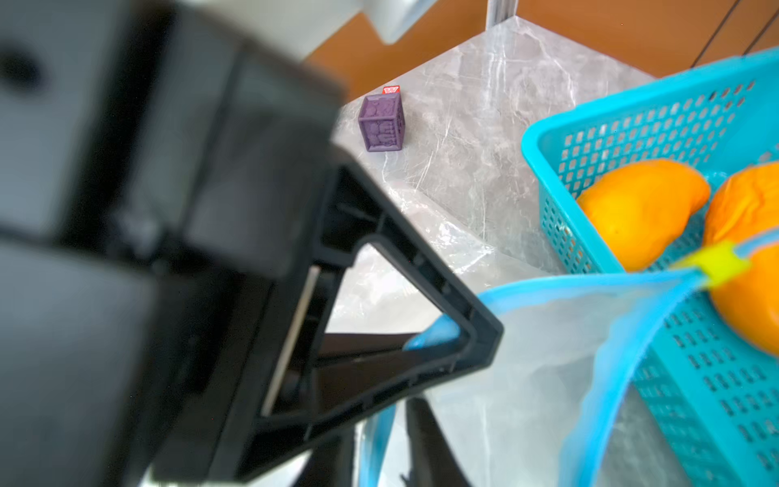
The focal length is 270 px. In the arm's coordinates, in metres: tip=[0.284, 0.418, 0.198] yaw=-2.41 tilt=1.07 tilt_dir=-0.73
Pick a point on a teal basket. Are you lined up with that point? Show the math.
Teal basket: pixel (702, 119)
Going straight down, the gripper lands at: (382, 393)
Error right in the picture ≈ 0.287 m
Error up in the picture ≈ 0.222 m
Picture right, in the arm's axes = (cos(yaw), sin(yaw)) = (cos(-2.41), sin(-2.41)) = (-0.744, -0.668)
Picture up, in the arm's axes = (-sin(yaw), cos(yaw)) = (0.668, -0.744)
Move = error right × picture right + error up × picture up = 0.287 × (-0.744, -0.668) + 0.222 × (0.668, -0.744) = (-0.065, -0.357) m
Goal = tip + move = (0.284, 0.418) + (-0.065, -0.357) = (0.219, 0.061) m
Distance to move = √((-0.065)² + (-0.357)²) = 0.363 m
Lined up (within 0.02 m)? 0.363 ≥ 0.02, so no
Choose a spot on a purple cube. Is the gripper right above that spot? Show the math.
Purple cube: pixel (382, 122)
Going straight down, the gripper lands at: (382, 393)
Error right in the picture ≈ -0.025 m
Error up in the picture ≈ 0.325 m
Picture right, in the arm's axes = (cos(yaw), sin(yaw)) = (cos(-2.41), sin(-2.41)) = (-0.744, -0.668)
Picture up, in the arm's axes = (-sin(yaw), cos(yaw)) = (0.668, -0.744)
Move = error right × picture right + error up × picture up = -0.025 × (-0.744, -0.668) + 0.325 × (0.668, -0.744) = (0.236, -0.225) m
Goal = tip + move = (0.284, 0.418) + (0.236, -0.225) = (0.520, 0.193) m
Distance to move = √(0.236² + (-0.225)²) = 0.326 m
Lined up (within 0.02 m)? 0.326 ≥ 0.02, so no
